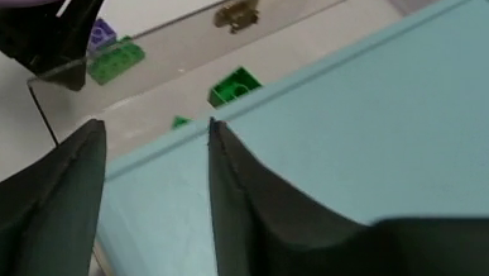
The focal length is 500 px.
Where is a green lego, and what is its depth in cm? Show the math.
Location: (236, 85)
Opposite edges: (209, 99), (252, 75)
Size in pixels = sqrt((252 - 209)**2 + (99 - 75)**2) = 49 px
Actual size ~ 3.6 cm
Distance from the camera = focal length * actual size / size in pixels = 500 * 3.6 / 49 = 36.7 cm
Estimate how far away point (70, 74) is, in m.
0.304
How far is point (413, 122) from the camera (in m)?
0.294
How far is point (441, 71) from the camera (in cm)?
31.4
